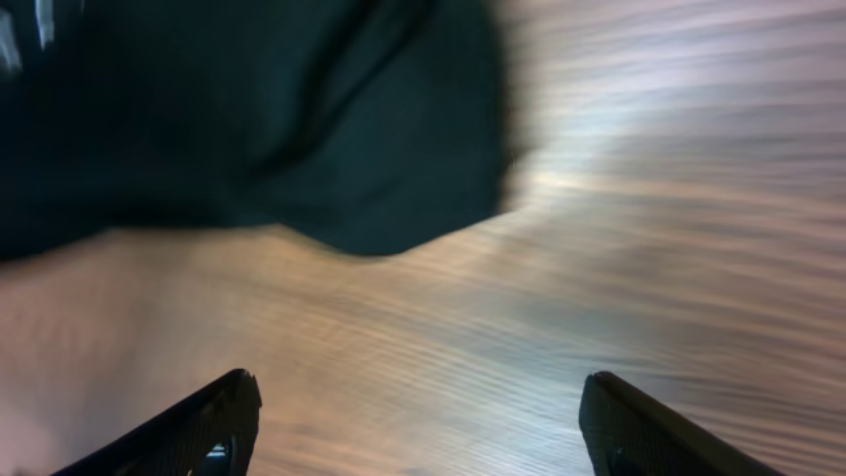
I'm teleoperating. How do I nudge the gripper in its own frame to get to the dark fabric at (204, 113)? 13.2 centimeters left, 3.2 centimeters up, 19.4 centimeters forward
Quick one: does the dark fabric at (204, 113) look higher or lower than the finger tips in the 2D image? higher
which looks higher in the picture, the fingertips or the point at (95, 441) the fingertips
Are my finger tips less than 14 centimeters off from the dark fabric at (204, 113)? no
